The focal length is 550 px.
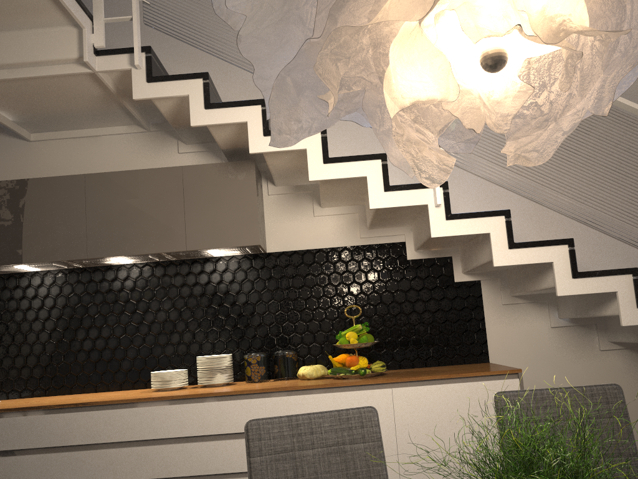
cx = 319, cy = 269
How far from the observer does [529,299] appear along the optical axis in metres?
3.58

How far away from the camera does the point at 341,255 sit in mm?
3641

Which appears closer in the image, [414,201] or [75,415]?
[414,201]

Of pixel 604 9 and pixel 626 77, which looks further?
pixel 626 77

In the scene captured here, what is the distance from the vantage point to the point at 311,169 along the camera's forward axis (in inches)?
111

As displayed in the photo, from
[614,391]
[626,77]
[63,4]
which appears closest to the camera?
[626,77]

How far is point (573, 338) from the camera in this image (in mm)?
3567

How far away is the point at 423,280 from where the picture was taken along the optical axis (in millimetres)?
3609

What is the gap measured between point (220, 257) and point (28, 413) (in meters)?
1.43

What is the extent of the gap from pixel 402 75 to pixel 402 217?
226 centimetres

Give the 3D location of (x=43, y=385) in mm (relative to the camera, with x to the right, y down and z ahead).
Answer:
(-1793, 753, 3589)

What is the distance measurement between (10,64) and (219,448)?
2.28 metres

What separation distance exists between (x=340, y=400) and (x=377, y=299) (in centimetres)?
87

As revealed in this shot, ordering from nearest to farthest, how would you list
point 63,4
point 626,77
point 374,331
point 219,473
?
point 626,77, point 63,4, point 219,473, point 374,331

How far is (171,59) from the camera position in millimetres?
3835

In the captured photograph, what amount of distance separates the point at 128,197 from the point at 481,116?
8.64 feet

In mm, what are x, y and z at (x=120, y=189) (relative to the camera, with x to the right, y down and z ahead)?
(-1212, -488, 3369)

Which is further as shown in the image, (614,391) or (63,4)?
(63,4)

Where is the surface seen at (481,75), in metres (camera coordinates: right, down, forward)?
(0.35, -0.42, 1.20)

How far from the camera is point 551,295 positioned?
11.7 ft

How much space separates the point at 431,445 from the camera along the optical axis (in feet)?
9.58

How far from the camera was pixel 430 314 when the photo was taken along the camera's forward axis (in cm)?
358

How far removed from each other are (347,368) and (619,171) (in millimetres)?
1736
